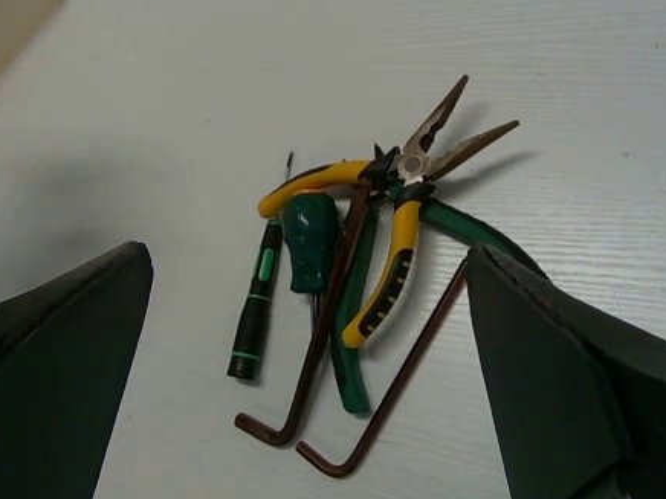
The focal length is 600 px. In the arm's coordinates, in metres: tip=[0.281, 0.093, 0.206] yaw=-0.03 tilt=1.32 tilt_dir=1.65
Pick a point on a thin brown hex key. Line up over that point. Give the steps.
Thin brown hex key: pixel (338, 472)
Where the gripper would land: (469, 358)
Offset right in the image ≈ -0.073 m
Offset up in the image ≈ -0.056 m
Image right, in the arm's axes = (cos(yaw), sin(yaw)) = (cos(-0.03), sin(-0.03)) = (1.000, -0.030)
Image up, in the arm's axes = (-sin(yaw), cos(yaw)) = (0.030, 1.000)
Move = offset right · image right + offset up · image up = -0.073 · (1.000, -0.030) + (-0.056) · (0.030, 1.000) = (-0.075, -0.054) m
New position = tip + move = (0.281, 0.093) + (-0.075, -0.054) = (0.206, 0.039) m
Distance to move = √((-0.075)² + (-0.054)²) = 0.092 m
Lined up already (within 0.02 m)? 0.092 ≥ 0.02, so no
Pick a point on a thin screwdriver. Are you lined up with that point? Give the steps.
Thin screwdriver: pixel (252, 324)
Where the gripper would land: (469, 358)
Offset right in the image ≈ -0.124 m
Offset up in the image ≈ 0.023 m
Image right, in the arm's axes = (cos(yaw), sin(yaw)) = (cos(-0.03), sin(-0.03)) = (1.000, -0.030)
Image up, in the arm's axes = (-sin(yaw), cos(yaw)) = (0.030, 1.000)
Move = offset right · image right + offset up · image up = -0.124 · (1.000, -0.030) + 0.023 · (0.030, 1.000) = (-0.123, 0.027) m
New position = tip + move = (0.281, 0.093) + (-0.123, 0.027) = (0.158, 0.120) m
Distance to move = √((-0.123)² + 0.027²) = 0.126 m
Lined up (within 0.02 m)? 0.126 ≥ 0.02, so no
